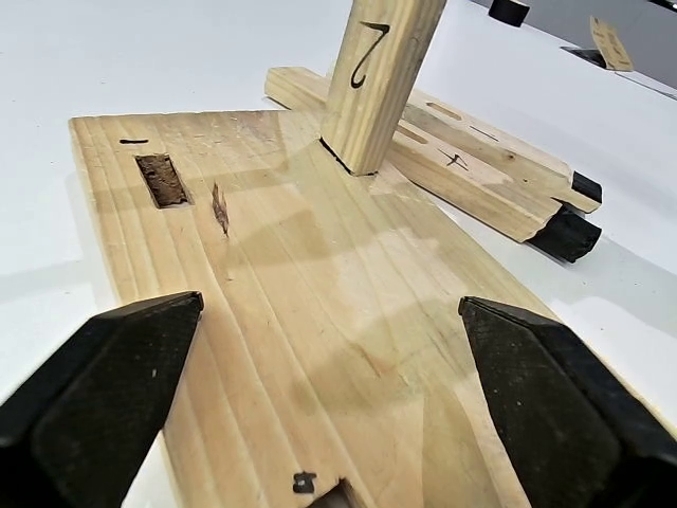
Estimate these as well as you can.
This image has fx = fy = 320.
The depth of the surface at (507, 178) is 200 mm.
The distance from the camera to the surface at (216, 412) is 82 mm.
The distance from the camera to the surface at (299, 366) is 94 mm.
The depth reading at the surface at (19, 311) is 102 mm.
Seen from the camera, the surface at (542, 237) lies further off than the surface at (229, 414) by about 100 mm.
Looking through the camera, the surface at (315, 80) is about 231 mm away.
